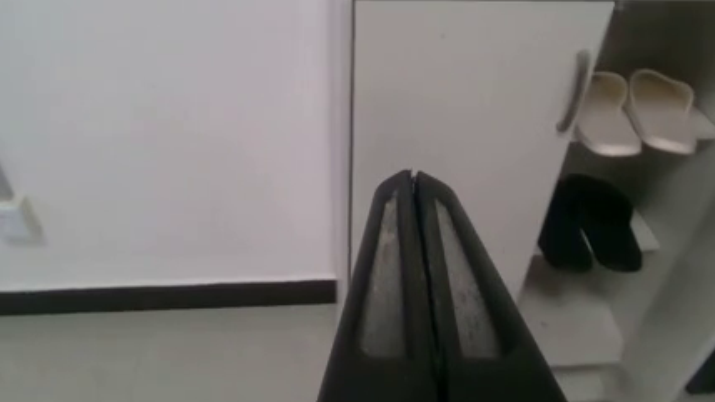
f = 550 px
Q: What's the camera depth reading for the spot at (231,169)? A rough figure will do.
A: About 42 inches.
Q: Check whether the spot at (692,366) lies at a greater depth than the spot at (702,379).
A: No.
Q: how far away is the spot at (692,366) from the spot at (532,297)
A rough figure will do.
A: About 13 inches.
Q: what is distance of the spot at (12,172) to the camera
A rough figure will do.
A: About 41 inches.
